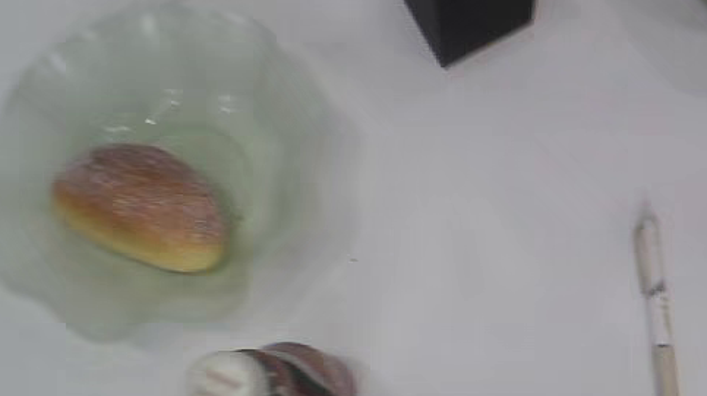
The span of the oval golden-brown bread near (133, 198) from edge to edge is 6.9 cm.
